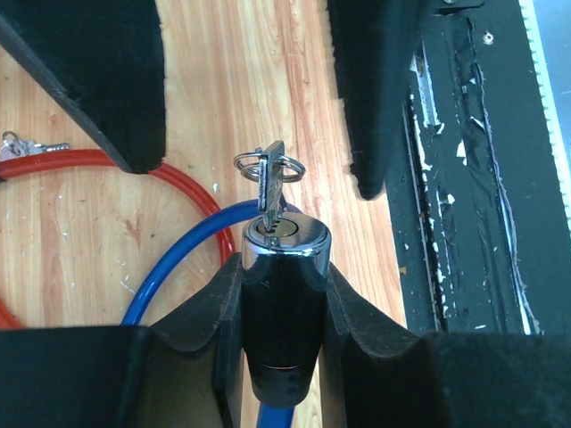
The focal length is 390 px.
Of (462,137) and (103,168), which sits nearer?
(103,168)

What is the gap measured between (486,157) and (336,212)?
138 mm

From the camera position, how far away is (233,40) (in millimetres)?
328

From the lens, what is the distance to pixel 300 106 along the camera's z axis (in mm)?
322

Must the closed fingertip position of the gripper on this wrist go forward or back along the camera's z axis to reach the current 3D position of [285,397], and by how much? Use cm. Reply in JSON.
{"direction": "back", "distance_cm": 3.3}

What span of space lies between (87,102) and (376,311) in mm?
78

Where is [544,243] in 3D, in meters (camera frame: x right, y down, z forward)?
(0.213, 0.025, 0.311)

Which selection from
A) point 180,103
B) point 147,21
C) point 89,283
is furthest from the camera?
point 180,103

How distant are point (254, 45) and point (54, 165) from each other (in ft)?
0.612

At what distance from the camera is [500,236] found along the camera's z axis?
0.312 metres

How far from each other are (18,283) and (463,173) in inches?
14.23

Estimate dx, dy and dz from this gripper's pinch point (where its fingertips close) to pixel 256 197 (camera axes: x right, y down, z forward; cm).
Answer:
(-2.4, -3.3, 15.8)

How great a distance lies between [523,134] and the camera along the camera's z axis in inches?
12.81

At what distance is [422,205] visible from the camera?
0.318 meters

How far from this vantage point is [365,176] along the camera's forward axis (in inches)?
2.76

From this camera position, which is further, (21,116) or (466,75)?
(466,75)

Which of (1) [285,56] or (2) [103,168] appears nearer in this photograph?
(2) [103,168]

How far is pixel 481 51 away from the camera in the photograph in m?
0.336

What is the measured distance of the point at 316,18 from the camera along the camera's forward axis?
33.5 cm

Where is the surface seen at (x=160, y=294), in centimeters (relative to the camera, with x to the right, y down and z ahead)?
(-9.5, 6.1, 29.2)

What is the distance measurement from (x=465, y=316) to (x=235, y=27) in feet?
1.004

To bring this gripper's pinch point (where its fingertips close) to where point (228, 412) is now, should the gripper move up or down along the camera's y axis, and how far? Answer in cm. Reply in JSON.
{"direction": "down", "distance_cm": 2.4}

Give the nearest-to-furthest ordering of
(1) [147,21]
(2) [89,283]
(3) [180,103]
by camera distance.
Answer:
1. (1) [147,21]
2. (2) [89,283]
3. (3) [180,103]

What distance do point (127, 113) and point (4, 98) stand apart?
30.3cm

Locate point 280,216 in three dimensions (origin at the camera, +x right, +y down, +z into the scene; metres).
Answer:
(-0.001, 0.001, 0.109)

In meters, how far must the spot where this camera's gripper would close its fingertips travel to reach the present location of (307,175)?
0.172

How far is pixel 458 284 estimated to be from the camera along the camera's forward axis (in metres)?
0.307
